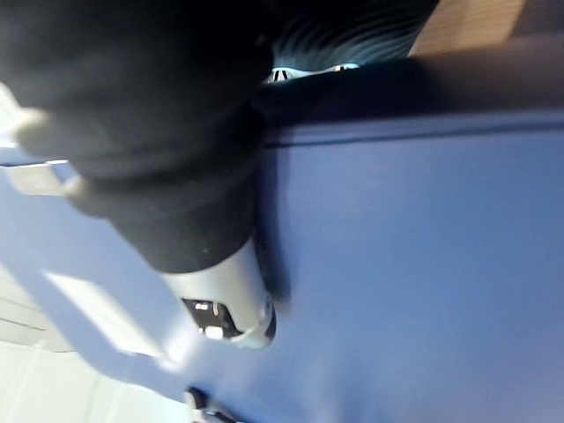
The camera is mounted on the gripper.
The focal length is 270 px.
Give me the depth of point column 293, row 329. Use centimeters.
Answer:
11.2 cm, roughly.
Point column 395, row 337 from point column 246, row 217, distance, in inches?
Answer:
Roughly 2.7 in.
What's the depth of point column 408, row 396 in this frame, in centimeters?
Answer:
Roughly 11.1 cm from the viewpoint.
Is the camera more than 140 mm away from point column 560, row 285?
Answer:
no
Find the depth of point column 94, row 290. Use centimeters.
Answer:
It's roughly 15.3 cm from the lens.
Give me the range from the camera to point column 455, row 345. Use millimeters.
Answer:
Point column 455, row 345 sits about 87 mm away.
